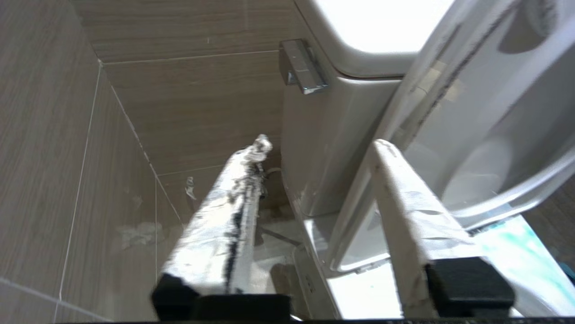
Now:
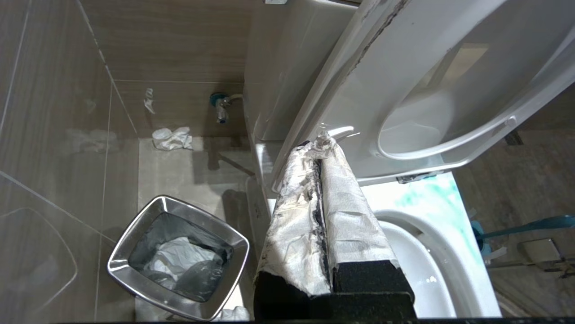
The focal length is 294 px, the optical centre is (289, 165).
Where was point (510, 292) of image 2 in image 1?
out of view
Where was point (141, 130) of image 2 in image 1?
[184, 216]
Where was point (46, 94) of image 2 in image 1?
[103, 206]
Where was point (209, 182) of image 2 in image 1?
[255, 259]
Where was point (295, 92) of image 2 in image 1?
[341, 167]
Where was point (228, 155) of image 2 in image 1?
[270, 227]
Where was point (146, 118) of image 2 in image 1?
[188, 204]
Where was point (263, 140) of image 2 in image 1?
[311, 216]
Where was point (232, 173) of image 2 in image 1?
[277, 246]
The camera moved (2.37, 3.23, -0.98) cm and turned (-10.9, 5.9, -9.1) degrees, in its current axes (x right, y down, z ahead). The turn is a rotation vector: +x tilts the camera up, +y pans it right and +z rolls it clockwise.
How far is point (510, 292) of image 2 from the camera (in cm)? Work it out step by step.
Same point in image 1: out of view, so can't triangulate
Depth ≈ 83.1 cm
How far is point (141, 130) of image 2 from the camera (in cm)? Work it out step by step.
Same point in image 1: (184, 216)
Lens distortion: small
Without the rotation = (184, 216) rotated by (10.9, -5.9, 9.1) degrees = (147, 141)
Parallax in y = 141 - 130 = 11 px
Pixels from centre = 141 - 165 = -24 px
Depth = (focal length · move down - pixels from centre · move ahead) / parallax = (294 · 3.23 - (-24) · (-0.98)) / 11 = (949.62 - 23.52) / 11 = 926.1 / 11 = 84.2 cm
